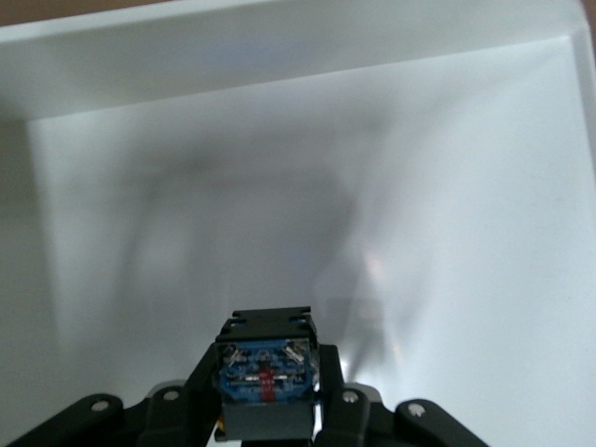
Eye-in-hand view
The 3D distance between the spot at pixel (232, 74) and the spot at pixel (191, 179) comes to 5.4 centimetres.
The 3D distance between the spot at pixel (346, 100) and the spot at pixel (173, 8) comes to 8.6 centimetres.
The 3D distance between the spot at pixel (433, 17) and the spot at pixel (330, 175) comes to 8.0 centimetres.
